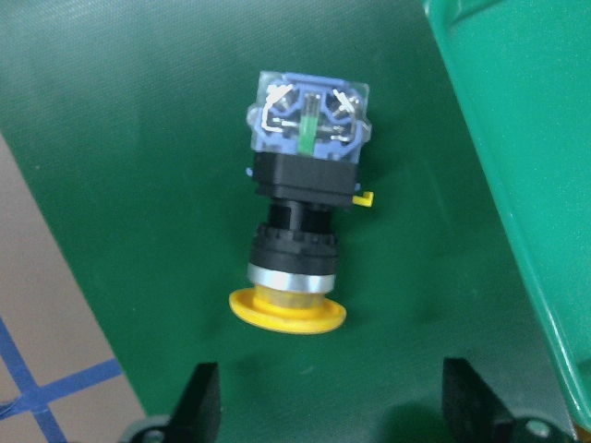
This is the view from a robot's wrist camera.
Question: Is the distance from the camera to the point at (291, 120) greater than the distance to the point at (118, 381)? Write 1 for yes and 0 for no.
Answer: 0

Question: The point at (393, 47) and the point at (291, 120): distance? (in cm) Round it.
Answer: ~5 centimetres

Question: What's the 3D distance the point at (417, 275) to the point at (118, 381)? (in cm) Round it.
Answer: ~17 centimetres

